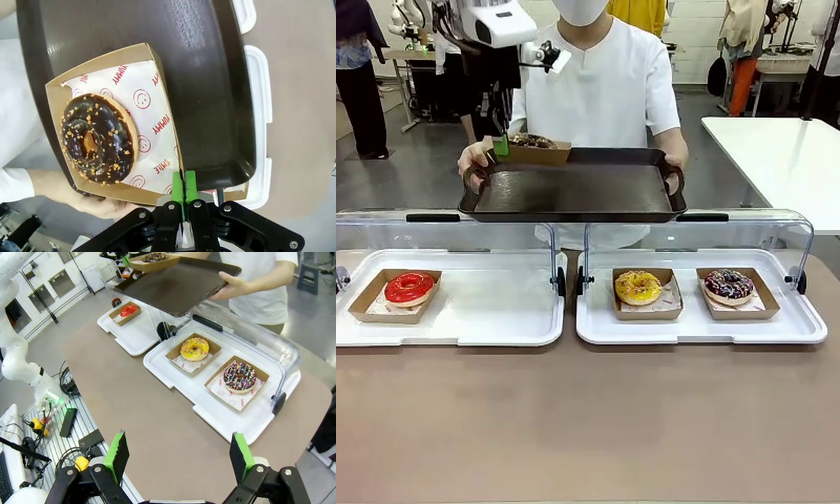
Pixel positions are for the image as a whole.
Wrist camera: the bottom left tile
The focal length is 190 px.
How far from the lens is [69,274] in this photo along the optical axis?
3.202 m

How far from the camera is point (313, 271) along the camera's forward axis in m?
1.697

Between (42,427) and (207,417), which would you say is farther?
(42,427)

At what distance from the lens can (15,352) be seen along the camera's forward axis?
25.36 inches

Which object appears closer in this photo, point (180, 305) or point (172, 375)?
point (180, 305)

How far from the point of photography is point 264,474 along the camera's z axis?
0.269 ft

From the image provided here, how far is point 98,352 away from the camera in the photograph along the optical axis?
0.808m

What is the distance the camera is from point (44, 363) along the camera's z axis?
260.5 cm

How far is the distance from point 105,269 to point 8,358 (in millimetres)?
3893

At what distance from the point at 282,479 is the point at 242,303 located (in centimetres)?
83.1

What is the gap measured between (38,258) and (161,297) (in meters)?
3.930

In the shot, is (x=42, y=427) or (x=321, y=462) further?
(x=321, y=462)

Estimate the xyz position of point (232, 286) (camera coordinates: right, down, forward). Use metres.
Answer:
(0.188, -0.279, 0.486)

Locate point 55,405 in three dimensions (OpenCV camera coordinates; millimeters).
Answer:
(-601, 125, 885)

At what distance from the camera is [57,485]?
0.248 ft

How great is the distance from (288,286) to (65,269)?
4.126 meters

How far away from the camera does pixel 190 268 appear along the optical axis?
1.945 ft
